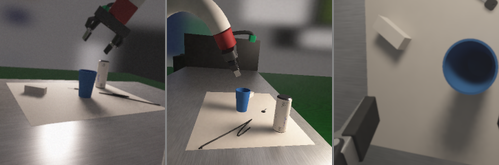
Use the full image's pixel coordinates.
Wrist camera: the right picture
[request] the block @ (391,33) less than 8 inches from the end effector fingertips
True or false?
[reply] False
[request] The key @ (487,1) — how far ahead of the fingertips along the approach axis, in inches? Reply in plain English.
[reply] The approach-axis offset between the TCP and the key @ (487,1) is 8.4 inches.
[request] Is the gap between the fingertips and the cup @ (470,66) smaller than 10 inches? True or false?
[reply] True
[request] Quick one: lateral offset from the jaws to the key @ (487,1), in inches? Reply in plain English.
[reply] I need to move sideways to line up with the key @ (487,1), and the move is 3.1 inches right.
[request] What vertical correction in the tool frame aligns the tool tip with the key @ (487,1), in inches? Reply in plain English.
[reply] For the arm to point straight at the key @ (487,1), its up/down shift in the gripper's own frame is 1.9 inches up.
